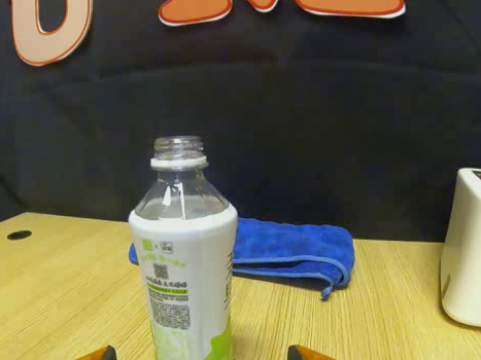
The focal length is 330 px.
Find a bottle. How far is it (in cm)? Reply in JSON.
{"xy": [183, 216], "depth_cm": 15.0}
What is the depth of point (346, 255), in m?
0.372
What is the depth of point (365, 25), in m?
0.366
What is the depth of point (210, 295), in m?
0.165
